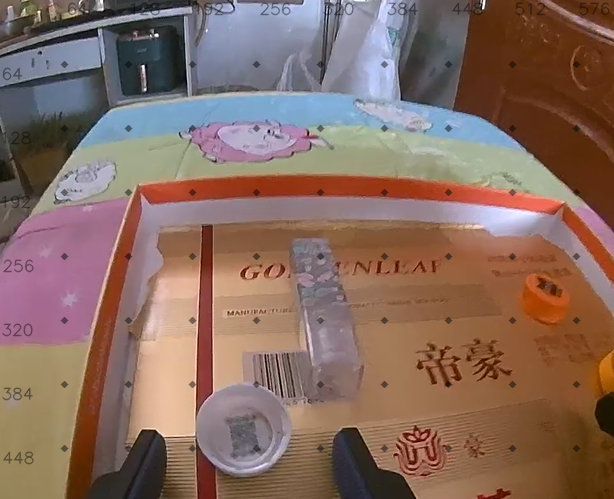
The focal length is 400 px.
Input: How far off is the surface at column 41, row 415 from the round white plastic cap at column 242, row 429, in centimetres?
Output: 8.4
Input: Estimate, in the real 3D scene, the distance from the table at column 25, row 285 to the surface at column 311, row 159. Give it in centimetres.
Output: 23.1
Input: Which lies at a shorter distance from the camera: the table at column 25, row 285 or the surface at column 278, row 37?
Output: table at column 25, row 285
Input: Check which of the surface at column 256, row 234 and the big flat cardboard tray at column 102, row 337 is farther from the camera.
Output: surface at column 256, row 234
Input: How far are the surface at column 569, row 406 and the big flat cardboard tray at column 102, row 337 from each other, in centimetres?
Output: 20.6
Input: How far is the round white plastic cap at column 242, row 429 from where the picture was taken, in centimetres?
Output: 11.8
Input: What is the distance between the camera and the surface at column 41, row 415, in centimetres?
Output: 11.9
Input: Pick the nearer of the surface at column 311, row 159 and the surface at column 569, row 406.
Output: surface at column 569, row 406
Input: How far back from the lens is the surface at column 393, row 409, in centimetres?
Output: 13.8
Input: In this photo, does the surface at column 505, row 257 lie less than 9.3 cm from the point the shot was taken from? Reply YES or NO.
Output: NO
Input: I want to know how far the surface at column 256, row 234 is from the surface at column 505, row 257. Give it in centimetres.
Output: 15.7
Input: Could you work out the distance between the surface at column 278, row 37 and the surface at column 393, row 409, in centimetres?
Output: 194.8
